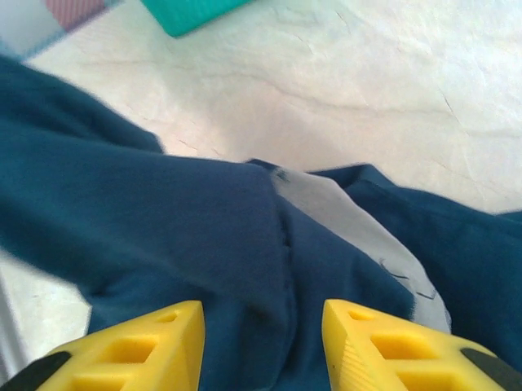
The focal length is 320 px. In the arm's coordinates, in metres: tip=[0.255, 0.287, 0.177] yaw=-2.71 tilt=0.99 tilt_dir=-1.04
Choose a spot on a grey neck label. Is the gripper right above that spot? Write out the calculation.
Grey neck label: pixel (351, 220)
Spot straight below the gripper: (297, 356)
Offset right in the picture ≈ 0.047 m
Offset up in the picture ≈ 0.082 m
Picture right, in the arm's axes = (cos(yaw), sin(yaw)) = (cos(-2.71), sin(-2.71)) = (-0.908, -0.418)
Picture up, in the arm's axes = (-sin(yaw), cos(yaw)) = (0.418, -0.908)
Move = offset right × picture right + offset up × picture up = 0.047 × (-0.908, -0.418) + 0.082 × (0.418, -0.908) = (-0.008, -0.094) m
Goal = tip + move = (0.255, 0.287) + (-0.008, -0.094) = (0.247, 0.193) m
Length of the move = √((-0.008)² + (-0.094)²) = 0.094 m
Lined up (within 0.02 m)? 0.094 ≥ 0.02, so no
